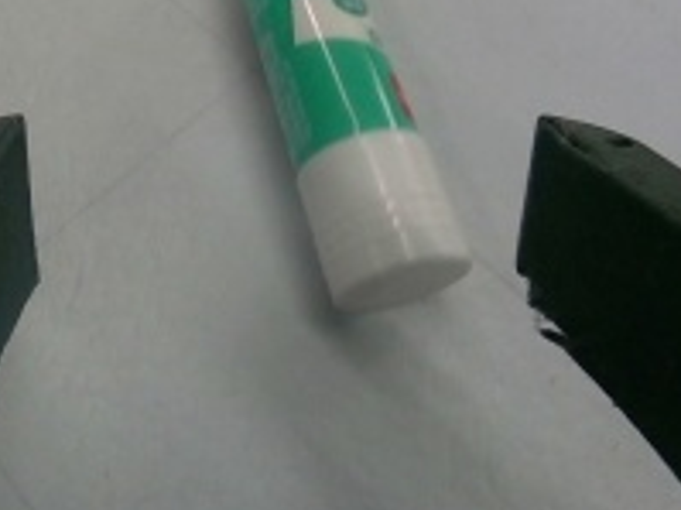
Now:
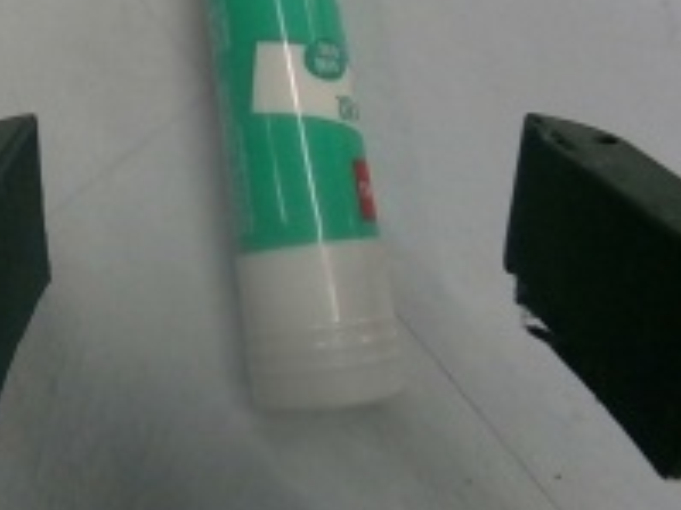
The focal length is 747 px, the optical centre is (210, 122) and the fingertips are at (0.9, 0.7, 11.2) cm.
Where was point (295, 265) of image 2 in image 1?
[344, 154]
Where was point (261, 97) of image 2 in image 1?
[302, 31]
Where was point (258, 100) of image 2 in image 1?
[299, 35]
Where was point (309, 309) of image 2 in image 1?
[363, 186]
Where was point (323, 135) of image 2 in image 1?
[358, 53]
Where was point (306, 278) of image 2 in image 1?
[355, 163]
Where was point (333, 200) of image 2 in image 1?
[369, 100]
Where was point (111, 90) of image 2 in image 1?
[162, 79]
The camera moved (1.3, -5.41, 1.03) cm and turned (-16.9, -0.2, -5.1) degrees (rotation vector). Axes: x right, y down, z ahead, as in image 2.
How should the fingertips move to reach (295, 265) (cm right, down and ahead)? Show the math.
Same point in image 1: (344, 154)
Lens distortion: small
With the camera's turn undone = (344, 154) rotated by (16.9, 0.2, 5.1) degrees = (357, -58)
Disparity in y = -58 - 265 = -323 px
Pixels from centre = -58 - 122 = -180 px
Depth = (focal length × move down - pixels from centre × move ahead) / disparity = (747 × (-5.41) - (-180) × 1.03) / (-323) = (-4041.27 - (-185.4)) / (-323) = -3855.87 / (-323) = 11.9 cm
Right of the camera = (x - centre x) × depth / focal length = (295 - 210) × 11.9 / 747 = 1.4 cm
Down from the camera = (y - centre y) × depth / focal length = (265 - 122) × 11.9 / 747 = 2.3 cm
From the fingertips = (right, down, depth) - fingertips = (1.4, 2.3, 11.9) - (0.9, 0.7, 11.2) = (0.5, 1.6, 0.7) cm
Would closing now pinch that exact spot? maybe
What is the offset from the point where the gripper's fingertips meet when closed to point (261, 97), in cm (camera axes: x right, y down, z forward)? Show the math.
Same point in image 1: (302, 31)
Lens distortion: small
With the camera's turn undone = (302, 31) rotated by (16.9, 0.2, 5.1) degrees = (331, -198)
Disparity in y = -198 - 97 = -295 px
Pixels from centre = -198 - 122 = -320 px
Depth = (focal length × move down - pixels from centre × move ahead) / disparity = (747 × (-5.41) - (-320) × 1.03) / (-295) = (-4041.27 - (-329.6)) / (-295) = -3711.67 / (-295) = 12.6 cm
Right of the camera = (x - centre x) × depth / focal length = (261 - 210) × 12.6 / 747 = 0.9 cm
Down from the camera = (y - centre y) × depth / focal length = (97 - 122) × 12.6 / 747 = -0.4 cm
From the fingertips = (right, down, depth) - fingertips = (0.9, -0.4, 12.6) - (0.9, 0.7, 11.2) = (0.0, -1.1, 1.4) cm
Would closing now pinch that exact spot? no
